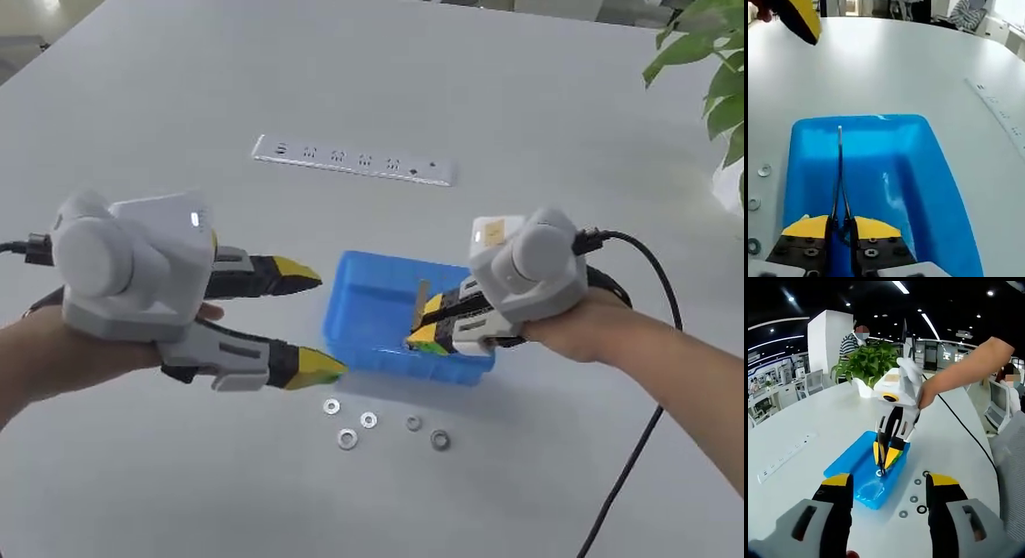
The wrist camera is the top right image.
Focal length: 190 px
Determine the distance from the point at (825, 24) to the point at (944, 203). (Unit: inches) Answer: 23.9 in.
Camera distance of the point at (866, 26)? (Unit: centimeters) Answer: 55.1 cm.
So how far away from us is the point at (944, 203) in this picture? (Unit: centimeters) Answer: 14.2 cm.
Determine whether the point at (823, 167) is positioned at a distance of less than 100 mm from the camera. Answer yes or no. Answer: No.
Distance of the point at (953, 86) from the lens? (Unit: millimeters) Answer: 350 mm.
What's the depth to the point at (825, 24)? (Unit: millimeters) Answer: 520 mm.
